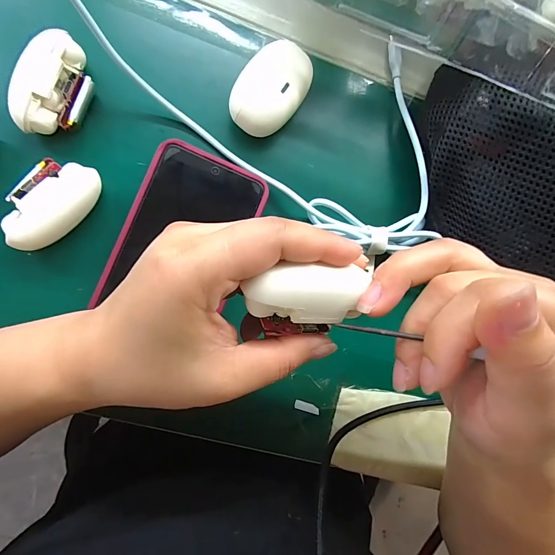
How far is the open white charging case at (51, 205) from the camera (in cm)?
21.8
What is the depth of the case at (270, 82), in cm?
24.1
